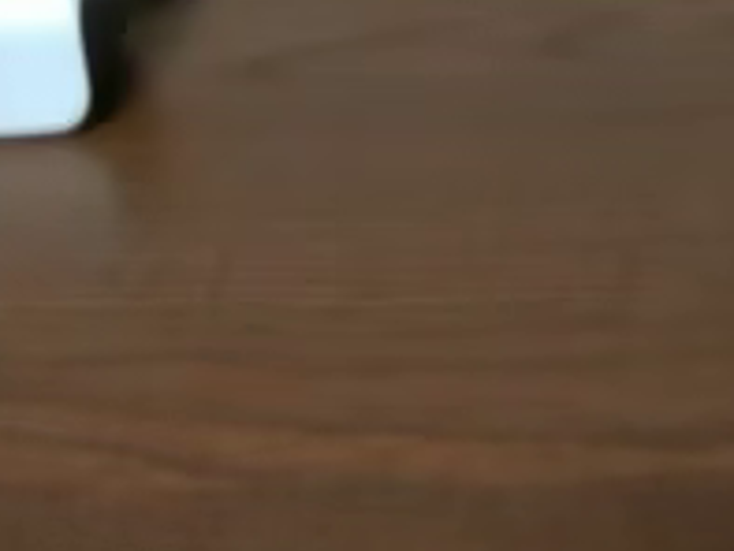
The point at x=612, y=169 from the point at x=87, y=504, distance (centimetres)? around 21.7 centimetres
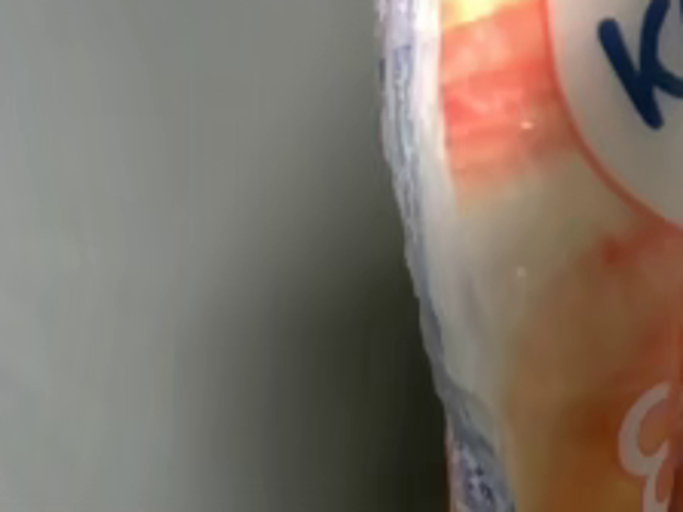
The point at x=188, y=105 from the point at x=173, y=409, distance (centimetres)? around 3.1 centimetres
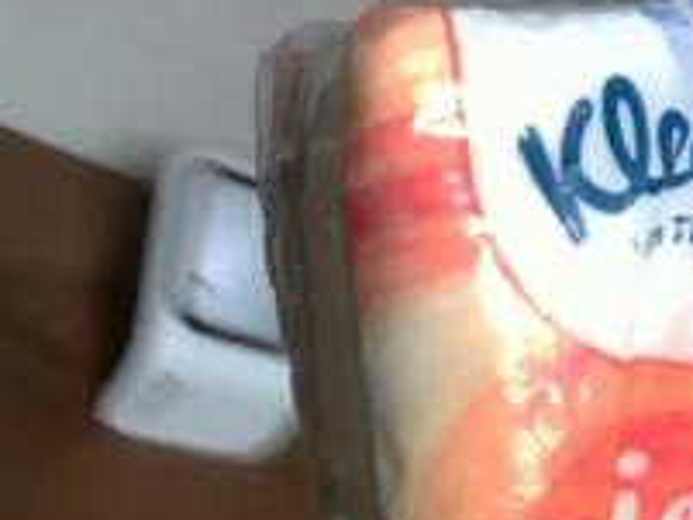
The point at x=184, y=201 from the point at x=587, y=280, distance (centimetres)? around 45.7 centimetres
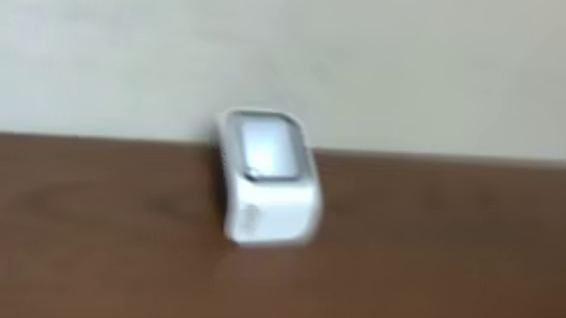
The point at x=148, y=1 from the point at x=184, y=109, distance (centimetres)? around 13.4 centimetres
